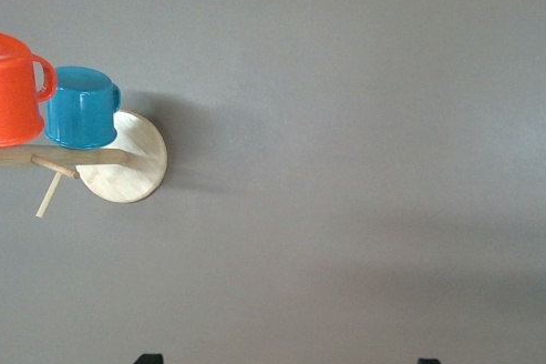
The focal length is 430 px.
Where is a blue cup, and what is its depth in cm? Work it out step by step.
Position in the image: (82, 109)
Endpoints: (78, 147), (87, 68)
Span in pixels = sqrt((87 - 78)^2 + (147 - 68)^2) = 80 px
True span: about 8.7 cm
Distance = focal length * true span / span in pixels = 430 * 8.7 / 80 = 46.8 cm
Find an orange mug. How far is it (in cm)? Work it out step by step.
Position in the image: (0, 99)
Endpoints: (8, 36), (8, 145)
Span in pixels = 145 - 36 = 109 px
True span: about 8.6 cm
Distance = focal length * true span / span in pixels = 430 * 8.6 / 109 = 33.9 cm
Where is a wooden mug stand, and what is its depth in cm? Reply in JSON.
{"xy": [123, 171], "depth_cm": 60.8}
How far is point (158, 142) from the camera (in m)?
0.602
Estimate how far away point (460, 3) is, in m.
0.580
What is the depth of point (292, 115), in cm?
60.5
